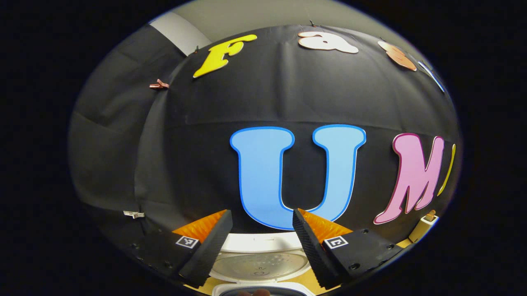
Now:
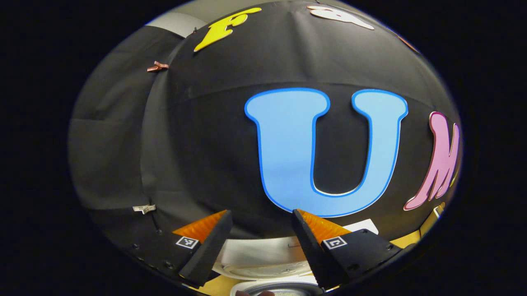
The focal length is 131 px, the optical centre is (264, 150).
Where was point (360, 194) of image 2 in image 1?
[322, 211]
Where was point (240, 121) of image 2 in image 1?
[226, 149]
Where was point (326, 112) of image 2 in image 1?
[291, 145]
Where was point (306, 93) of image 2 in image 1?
[276, 131]
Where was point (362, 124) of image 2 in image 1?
[321, 154]
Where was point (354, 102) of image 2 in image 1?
[314, 137]
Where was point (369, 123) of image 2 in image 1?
[326, 154]
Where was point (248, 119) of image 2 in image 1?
[232, 149]
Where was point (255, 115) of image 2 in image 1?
[238, 147]
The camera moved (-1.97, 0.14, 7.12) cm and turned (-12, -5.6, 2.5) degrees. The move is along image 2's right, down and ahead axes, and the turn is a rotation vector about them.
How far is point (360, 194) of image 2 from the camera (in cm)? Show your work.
In image 1: (322, 211)
Lens distortion: too large to triangulate
Depth ~ 20.0 cm
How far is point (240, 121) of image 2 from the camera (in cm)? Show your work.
In image 1: (226, 149)
Lens distortion: too large to triangulate
Depth ~ 26.7 cm
